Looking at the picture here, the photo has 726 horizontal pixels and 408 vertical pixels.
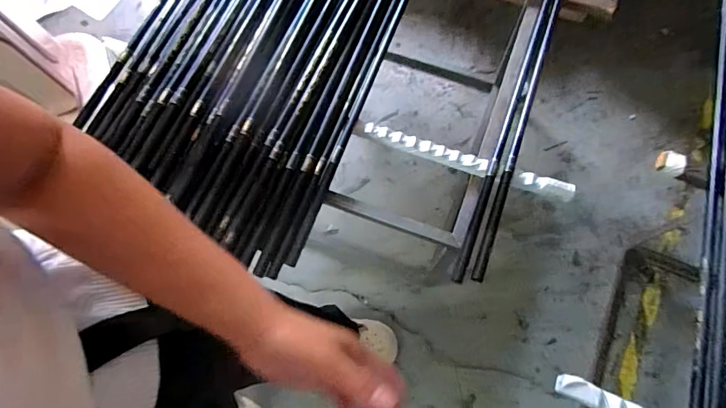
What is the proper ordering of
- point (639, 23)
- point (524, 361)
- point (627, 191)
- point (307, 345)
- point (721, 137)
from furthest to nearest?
point (639, 23), point (627, 191), point (524, 361), point (721, 137), point (307, 345)

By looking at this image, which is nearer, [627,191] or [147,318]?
[147,318]

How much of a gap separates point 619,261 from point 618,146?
1.107 feet

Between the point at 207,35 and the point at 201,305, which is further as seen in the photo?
the point at 207,35

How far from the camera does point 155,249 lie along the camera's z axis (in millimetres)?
324

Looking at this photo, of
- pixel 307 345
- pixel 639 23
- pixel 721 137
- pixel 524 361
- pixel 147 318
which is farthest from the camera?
pixel 639 23

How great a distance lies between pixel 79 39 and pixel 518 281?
5.083 feet

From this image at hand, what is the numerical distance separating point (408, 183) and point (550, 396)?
659mm

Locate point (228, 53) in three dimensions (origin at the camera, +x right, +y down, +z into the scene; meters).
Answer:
(-0.245, -0.274, 0.819)

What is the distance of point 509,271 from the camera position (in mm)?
1213

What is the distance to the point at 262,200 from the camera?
2.514ft

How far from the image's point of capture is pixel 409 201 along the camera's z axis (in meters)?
1.297

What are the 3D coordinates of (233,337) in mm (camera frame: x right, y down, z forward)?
(-101, 105, 351)

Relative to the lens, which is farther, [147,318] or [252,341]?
[147,318]

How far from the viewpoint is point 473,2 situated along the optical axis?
1.446 meters

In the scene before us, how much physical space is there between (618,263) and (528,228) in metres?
0.240

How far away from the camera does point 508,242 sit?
48.47 inches

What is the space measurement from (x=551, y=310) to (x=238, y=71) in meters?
0.953

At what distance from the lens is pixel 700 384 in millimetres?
608

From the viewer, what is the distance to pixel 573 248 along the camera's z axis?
119.7cm

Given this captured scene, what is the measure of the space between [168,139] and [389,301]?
695 mm

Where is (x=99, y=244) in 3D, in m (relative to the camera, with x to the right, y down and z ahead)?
(-0.185, 0.028, 0.316)

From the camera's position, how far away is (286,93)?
2.648ft
